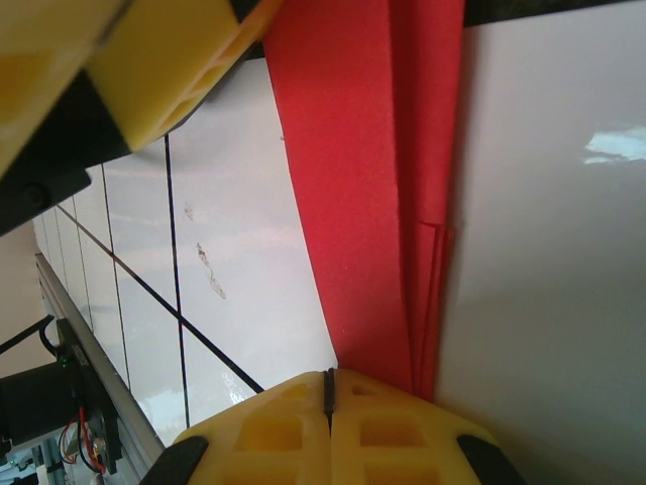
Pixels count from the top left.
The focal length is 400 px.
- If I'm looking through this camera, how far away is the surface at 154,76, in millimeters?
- Roughly 76 millimeters.
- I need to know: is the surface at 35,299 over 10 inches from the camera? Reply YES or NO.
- YES.
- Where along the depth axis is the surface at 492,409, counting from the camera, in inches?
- Roughly 2.7 inches.
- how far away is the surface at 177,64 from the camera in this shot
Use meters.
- Roughly 0.074 meters.
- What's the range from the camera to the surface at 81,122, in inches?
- Roughly 3.3 inches.
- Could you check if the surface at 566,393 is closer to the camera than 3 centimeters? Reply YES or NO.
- NO.
